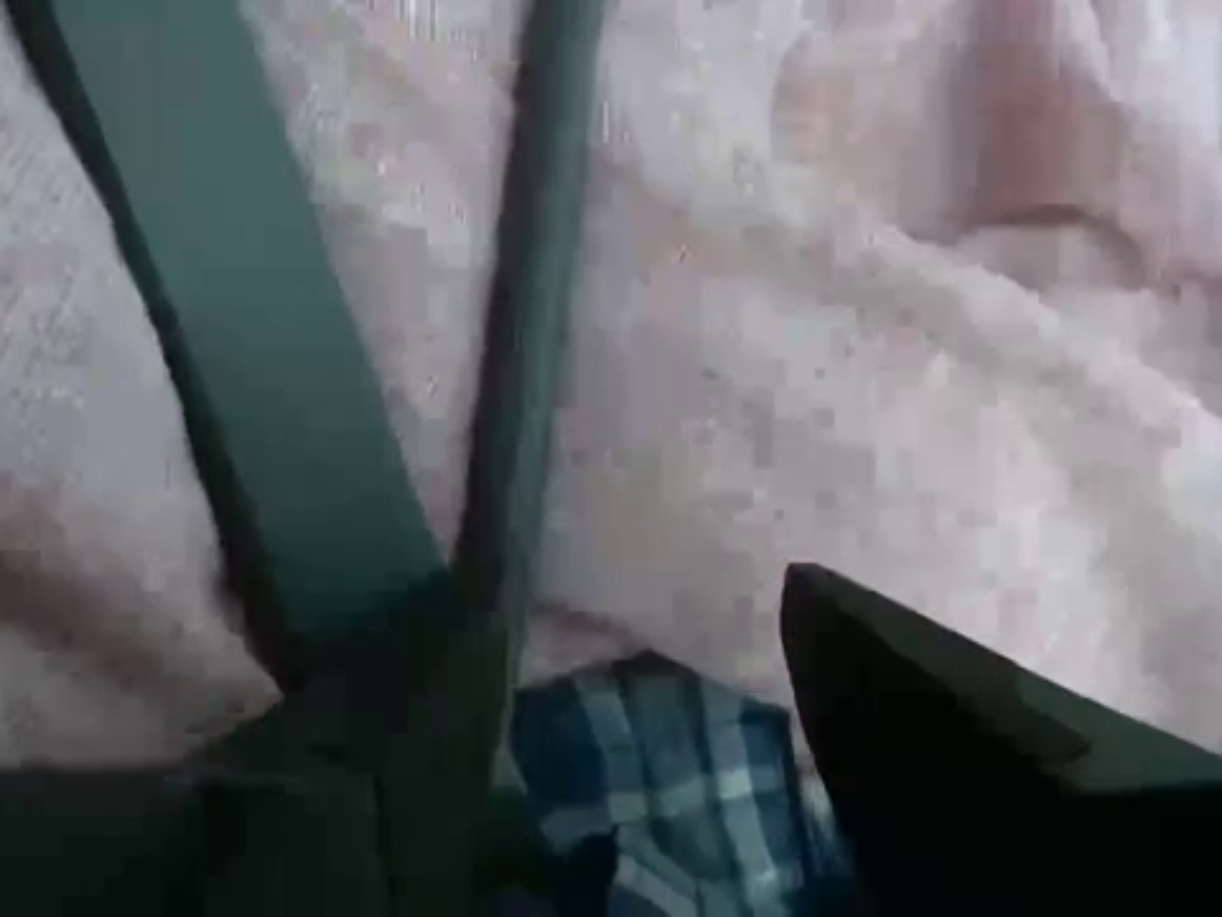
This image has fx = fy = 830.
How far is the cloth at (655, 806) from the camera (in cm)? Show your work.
True size: about 3.6 cm
Opposite edges: (551, 841), (793, 761)
Size in the image = sqrt((793 - 551)^2 + (841 - 761)^2) = 255 px
Distance from the camera = focal length * true size / size in the image = 830 * 3.6 / 255 = 11.7 cm
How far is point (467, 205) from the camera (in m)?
0.105
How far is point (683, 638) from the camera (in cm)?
11.2
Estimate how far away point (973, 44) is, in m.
0.152
